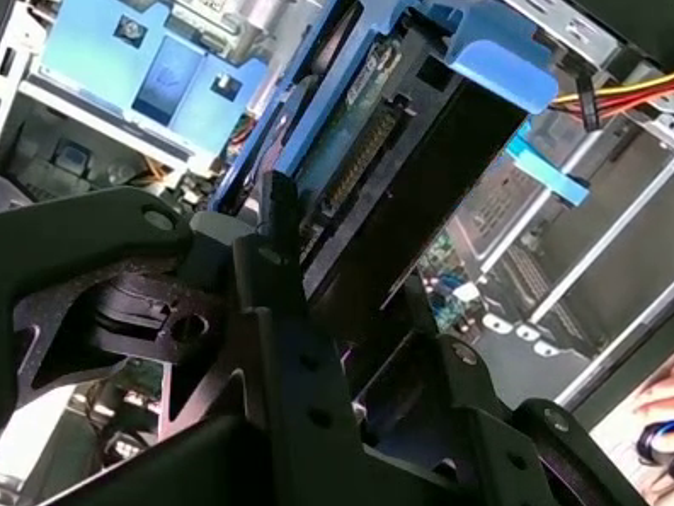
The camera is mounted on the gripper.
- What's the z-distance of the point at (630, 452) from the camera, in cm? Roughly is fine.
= 62
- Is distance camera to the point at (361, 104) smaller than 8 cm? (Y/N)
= N
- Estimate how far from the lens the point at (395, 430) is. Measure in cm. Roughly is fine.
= 12
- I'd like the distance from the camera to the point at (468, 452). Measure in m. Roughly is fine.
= 0.10
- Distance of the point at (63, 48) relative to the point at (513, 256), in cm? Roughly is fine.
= 31
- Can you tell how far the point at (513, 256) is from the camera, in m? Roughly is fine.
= 0.46
